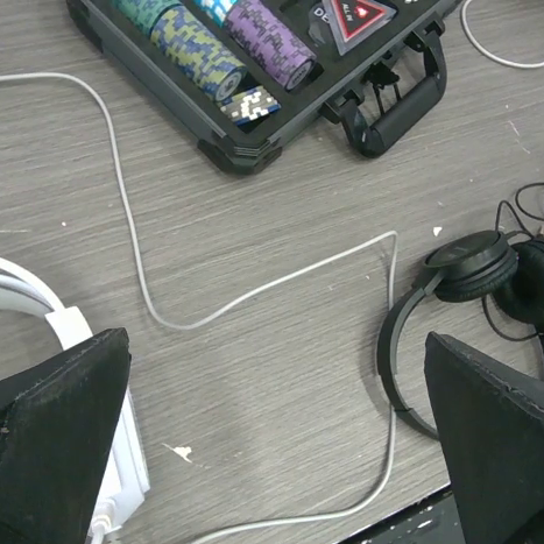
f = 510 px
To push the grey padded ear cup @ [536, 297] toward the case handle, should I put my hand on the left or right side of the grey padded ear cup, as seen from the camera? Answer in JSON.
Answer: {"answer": "right"}
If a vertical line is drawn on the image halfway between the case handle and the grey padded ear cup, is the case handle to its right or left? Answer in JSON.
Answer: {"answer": "left"}
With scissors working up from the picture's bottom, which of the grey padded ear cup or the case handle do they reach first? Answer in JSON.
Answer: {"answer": "the grey padded ear cup"}
